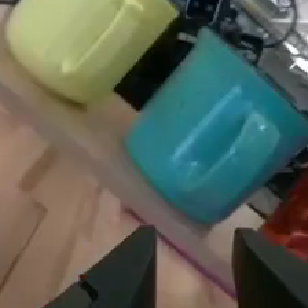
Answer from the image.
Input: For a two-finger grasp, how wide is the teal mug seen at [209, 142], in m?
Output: ~0.105 m
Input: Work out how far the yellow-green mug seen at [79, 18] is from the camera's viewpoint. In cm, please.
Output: ~27.5 cm
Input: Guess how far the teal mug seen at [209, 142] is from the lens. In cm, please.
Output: ~28.9 cm
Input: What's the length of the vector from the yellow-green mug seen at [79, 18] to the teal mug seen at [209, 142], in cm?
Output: ~11.3 cm
